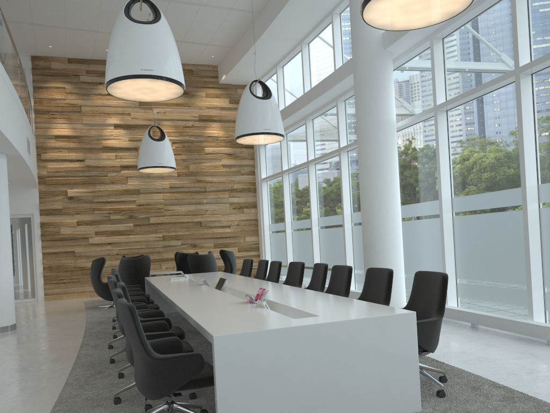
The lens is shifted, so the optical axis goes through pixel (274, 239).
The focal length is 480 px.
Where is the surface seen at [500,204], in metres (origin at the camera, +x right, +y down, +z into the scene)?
(2.97, -0.47, 6.25)

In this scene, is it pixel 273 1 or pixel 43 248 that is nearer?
pixel 273 1

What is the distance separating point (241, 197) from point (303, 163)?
10.8ft

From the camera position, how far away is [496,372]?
435 centimetres

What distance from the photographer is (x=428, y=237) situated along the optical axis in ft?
25.5

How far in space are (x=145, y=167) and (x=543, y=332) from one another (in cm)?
847

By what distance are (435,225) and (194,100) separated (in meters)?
9.19

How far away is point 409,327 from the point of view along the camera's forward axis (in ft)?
11.3

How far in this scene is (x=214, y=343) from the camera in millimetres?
2988

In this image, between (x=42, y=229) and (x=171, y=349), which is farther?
(x=42, y=229)

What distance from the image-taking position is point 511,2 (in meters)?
5.70

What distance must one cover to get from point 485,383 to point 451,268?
3.39m

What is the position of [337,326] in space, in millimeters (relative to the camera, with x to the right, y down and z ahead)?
(426, 593, 3267)

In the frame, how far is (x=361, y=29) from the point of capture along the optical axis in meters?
7.77

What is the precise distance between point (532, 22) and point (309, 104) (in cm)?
552

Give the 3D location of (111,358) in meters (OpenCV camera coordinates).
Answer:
(-1.87, 1.37, 5.45)

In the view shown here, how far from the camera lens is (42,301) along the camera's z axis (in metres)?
12.9

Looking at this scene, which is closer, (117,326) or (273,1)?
(117,326)

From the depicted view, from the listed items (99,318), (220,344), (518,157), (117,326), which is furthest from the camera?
(99,318)

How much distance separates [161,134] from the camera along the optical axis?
436 inches

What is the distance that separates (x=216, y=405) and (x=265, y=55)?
1111 centimetres

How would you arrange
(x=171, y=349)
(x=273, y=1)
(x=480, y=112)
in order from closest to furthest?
(x=171, y=349) → (x=480, y=112) → (x=273, y=1)

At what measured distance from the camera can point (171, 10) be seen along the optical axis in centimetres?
1093
